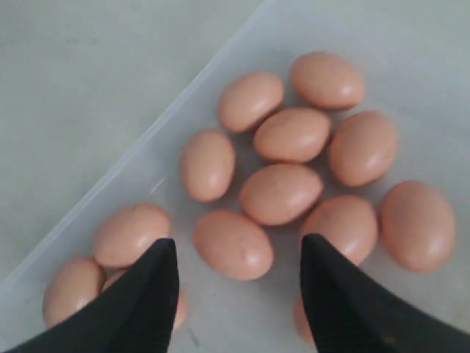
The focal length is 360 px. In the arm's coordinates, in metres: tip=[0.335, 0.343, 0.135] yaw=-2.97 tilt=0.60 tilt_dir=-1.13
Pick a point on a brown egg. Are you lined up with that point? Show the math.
Brown egg: at (416, 216)
Going straight down, the gripper lands at: (266, 254)
Gap right in the image: about 0.093 m
Gap up in the image: about 0.026 m
Image right, in the arm's axes = (cos(yaw), sin(yaw)) = (cos(-2.97), sin(-2.97)) = (-0.985, -0.171)
Image up, in the arm's axes = (-sin(yaw), cos(yaw)) = (0.171, -0.985)
Move = gap right * image right + gap up * image up = 0.093 * (-0.985, -0.171) + 0.026 * (0.171, -0.985) = (-0.087, -0.042) m
Target = tip + move = (0.335, 0.343) + (-0.087, -0.042) = (0.248, 0.301) m
Length of the move = sqrt((-0.087)^2 + (-0.042)^2) = 0.097 m
Lined up (within 0.02 m)? 0.097 >= 0.02, so no
